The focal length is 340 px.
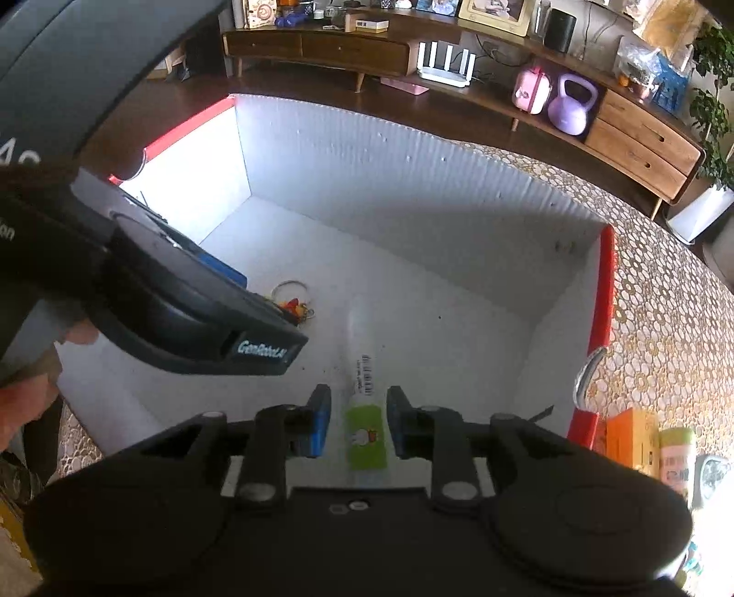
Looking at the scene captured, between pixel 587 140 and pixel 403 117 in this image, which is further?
pixel 403 117

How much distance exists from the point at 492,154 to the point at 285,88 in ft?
5.410

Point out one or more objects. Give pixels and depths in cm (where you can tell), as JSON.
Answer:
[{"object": "orange block", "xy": [631, 436], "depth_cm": 17.1}, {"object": "box", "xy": [606, 322], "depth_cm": 12.4}, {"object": "wooden sideboard", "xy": [459, 51], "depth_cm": 119.3}, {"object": "patterned table", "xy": [665, 299]}, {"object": "green-capped container", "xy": [677, 459]}, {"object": "green label", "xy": [365, 409], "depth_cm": 18.9}]

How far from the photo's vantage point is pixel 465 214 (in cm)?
20.4

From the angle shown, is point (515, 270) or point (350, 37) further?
point (350, 37)

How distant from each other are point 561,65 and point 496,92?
37.4cm

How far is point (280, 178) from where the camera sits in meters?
0.266

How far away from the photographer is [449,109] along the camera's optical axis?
4.669 ft

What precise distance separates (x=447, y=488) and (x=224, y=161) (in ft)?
0.852

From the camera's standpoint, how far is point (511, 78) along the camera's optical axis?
1.281 metres

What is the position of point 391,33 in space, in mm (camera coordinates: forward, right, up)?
(1193, 139, 1299)

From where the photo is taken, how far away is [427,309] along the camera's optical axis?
240 millimetres

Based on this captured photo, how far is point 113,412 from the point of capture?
7.37 inches

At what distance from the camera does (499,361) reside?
0.717 ft

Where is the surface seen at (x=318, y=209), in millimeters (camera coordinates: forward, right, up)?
(273, -36, 85)

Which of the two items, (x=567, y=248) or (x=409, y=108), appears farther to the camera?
(x=409, y=108)

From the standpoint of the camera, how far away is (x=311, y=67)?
5.542 feet

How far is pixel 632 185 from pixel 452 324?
5.764ft
